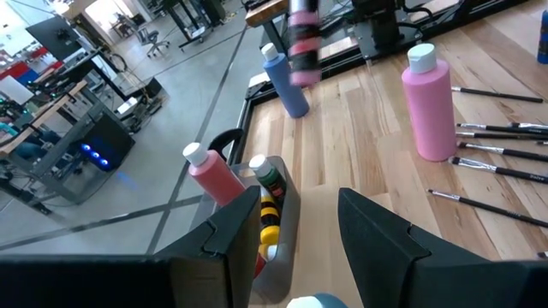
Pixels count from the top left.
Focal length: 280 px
Operator: Counting pixel columns from the left edge, does the white cap at <421, 54> sit in a higher-numbered column than the small red bottle at <210, 171>?
1: yes
2: no
Robot: 1
Operator: If this image loads line by line from the top down, which of the small red bottle at <210, 171> or the white cap at <421, 54> appears on screen first?
1: the white cap
2: the small red bottle
Robot: 1
Operator: If the small red bottle at <210, 171> were nudged slightly to the right in the image, would the gap between it and the white cap at <421, 54> in the photo shrink?
1: yes
2: no
Robot: 1
